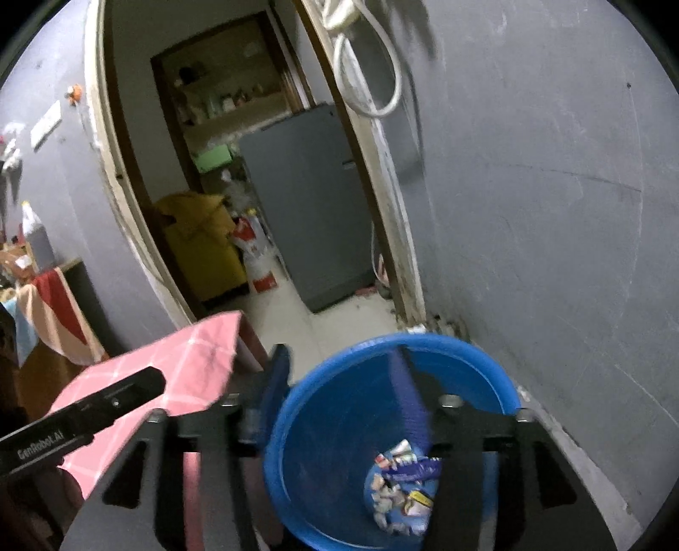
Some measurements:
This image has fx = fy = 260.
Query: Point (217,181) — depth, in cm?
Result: 152.9 cm.
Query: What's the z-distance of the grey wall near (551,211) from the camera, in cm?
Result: 32.4 cm.
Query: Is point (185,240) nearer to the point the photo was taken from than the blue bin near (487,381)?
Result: No.
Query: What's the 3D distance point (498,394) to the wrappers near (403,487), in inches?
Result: 11.3 in.
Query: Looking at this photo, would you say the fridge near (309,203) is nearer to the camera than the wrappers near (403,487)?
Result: No.
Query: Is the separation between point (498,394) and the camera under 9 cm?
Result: No.
